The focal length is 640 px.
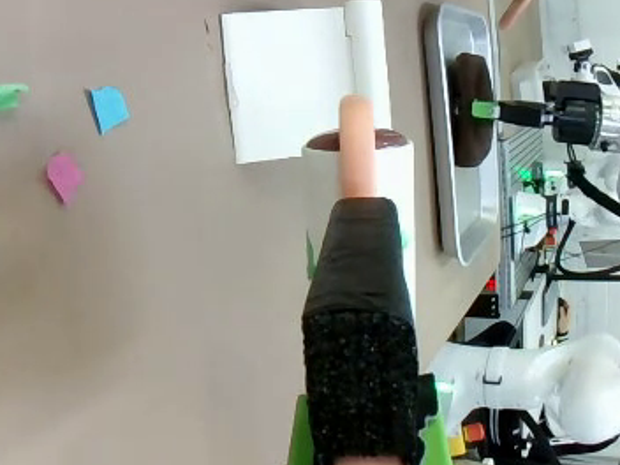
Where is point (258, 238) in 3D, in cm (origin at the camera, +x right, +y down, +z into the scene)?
(-3.7, 0.4, 45.9)

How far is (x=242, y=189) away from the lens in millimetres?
439

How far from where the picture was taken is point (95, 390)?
322mm

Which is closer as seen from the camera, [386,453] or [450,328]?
[386,453]

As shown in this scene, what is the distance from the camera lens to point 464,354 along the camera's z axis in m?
1.12

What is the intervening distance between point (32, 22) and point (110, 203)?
0.343 ft

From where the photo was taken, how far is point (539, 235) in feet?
7.12

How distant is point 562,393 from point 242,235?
2.579 ft

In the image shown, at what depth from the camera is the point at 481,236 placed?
972 mm

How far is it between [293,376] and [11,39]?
1.117 feet

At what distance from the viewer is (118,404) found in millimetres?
336

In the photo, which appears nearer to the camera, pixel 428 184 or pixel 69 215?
pixel 69 215

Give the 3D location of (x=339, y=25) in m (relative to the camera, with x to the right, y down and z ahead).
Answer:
(0.020, -0.143, 0.427)

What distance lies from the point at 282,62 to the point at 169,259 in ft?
0.51

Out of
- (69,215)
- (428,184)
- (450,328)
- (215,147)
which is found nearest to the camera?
(69,215)

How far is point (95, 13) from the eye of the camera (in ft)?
1.03

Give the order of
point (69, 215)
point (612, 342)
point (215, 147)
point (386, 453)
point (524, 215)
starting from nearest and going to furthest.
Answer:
point (386, 453) < point (69, 215) < point (215, 147) < point (612, 342) < point (524, 215)

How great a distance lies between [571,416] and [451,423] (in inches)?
9.84

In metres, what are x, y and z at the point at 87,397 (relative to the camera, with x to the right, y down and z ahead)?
(-0.117, 0.087, 0.316)

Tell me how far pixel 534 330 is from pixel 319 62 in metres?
2.17

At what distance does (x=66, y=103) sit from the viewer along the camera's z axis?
0.30 m

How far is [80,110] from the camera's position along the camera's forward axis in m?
0.31

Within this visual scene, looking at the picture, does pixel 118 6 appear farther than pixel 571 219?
No
